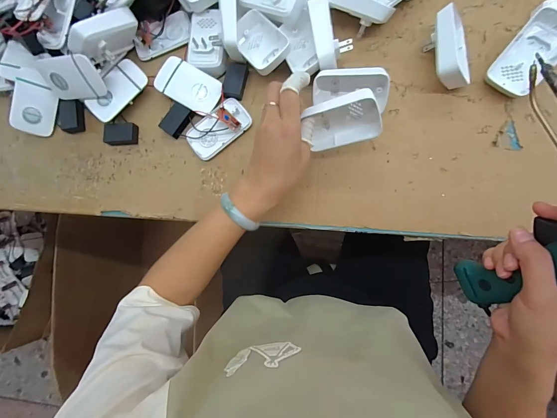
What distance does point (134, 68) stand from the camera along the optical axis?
1.450ft

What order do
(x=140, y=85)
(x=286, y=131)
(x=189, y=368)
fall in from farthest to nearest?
(x=140, y=85) > (x=286, y=131) > (x=189, y=368)

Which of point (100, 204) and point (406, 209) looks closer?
point (406, 209)

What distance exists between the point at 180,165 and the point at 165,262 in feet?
0.523

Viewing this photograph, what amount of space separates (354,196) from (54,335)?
96.5cm

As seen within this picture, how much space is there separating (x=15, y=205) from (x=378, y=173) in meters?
0.577

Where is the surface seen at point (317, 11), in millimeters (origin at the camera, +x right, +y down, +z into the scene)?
(51, -257, 377)

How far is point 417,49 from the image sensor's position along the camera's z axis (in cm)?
41.6

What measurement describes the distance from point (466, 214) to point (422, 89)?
0.599 feet

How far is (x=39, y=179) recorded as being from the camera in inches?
18.64

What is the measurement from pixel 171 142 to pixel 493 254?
17.12 inches

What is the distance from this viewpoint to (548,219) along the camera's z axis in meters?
0.249

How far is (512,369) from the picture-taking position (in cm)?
27.4

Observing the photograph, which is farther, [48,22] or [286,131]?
[48,22]

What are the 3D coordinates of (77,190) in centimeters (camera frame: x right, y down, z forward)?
(-31.9, -2.9, 46.0)

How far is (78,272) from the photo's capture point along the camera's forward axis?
0.933 meters

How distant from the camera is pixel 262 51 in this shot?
424mm

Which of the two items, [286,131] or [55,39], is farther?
[55,39]

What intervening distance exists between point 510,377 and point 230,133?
43.0 centimetres

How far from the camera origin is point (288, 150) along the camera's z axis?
0.315m

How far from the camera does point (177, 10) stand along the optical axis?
45.7 cm

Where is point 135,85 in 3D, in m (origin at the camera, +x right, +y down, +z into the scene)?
(-0.217, -0.188, 0.439)

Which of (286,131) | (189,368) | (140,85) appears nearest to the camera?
(189,368)
